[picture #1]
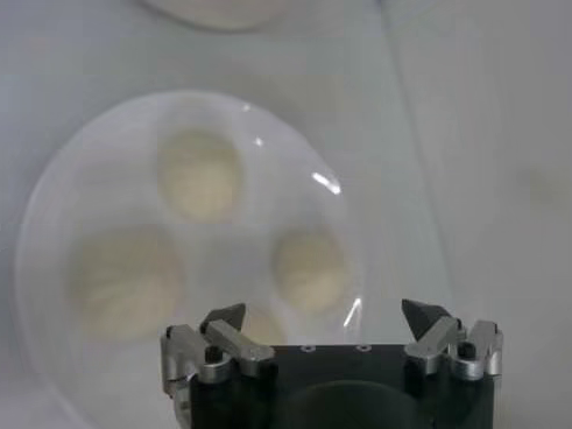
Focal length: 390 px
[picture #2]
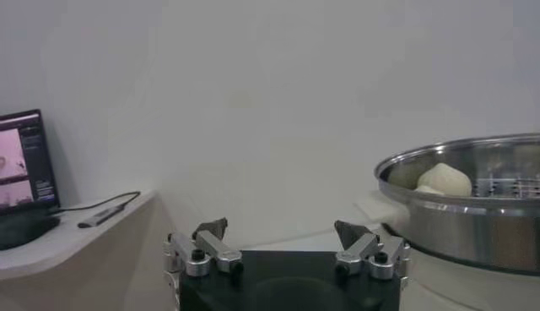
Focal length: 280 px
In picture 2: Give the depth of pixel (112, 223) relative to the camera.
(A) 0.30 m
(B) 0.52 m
B
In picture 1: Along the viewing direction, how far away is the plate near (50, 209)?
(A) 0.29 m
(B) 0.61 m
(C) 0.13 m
A
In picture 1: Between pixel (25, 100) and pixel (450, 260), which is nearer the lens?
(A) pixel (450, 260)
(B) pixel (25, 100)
B
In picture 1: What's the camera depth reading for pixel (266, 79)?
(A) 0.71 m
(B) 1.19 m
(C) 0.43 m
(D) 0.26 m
C
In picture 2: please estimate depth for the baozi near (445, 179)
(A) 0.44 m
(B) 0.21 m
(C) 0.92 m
A
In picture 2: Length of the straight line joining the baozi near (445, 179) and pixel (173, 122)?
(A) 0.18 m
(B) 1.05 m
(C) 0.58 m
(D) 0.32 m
C
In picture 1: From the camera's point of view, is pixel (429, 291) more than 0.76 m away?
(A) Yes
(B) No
B
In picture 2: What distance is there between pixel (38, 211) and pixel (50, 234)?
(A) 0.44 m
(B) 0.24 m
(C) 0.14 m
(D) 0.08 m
B
